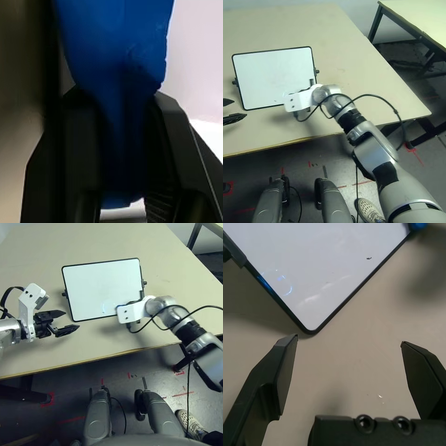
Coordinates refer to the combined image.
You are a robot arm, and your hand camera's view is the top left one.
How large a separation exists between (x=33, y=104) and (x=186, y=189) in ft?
0.258

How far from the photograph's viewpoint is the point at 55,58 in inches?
5.89

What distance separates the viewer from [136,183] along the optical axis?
0.116m

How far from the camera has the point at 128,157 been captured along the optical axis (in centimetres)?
11.6

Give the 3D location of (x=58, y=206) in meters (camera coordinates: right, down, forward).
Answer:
(-0.010, 0.019, 0.084)

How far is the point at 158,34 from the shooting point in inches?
4.72

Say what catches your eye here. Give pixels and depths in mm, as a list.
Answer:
- blue eraser (114,46): 117 mm

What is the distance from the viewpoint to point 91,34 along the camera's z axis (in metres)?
0.116

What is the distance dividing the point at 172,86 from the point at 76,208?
98 millimetres

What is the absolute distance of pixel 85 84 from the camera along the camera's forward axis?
0.384ft

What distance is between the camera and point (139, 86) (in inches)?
4.67

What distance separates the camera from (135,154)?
0.382 feet

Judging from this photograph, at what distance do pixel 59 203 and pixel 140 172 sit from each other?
0.119 ft

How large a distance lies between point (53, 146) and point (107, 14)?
0.042 metres

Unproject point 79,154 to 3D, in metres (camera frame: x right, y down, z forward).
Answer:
(-0.007, 0.009, 0.094)
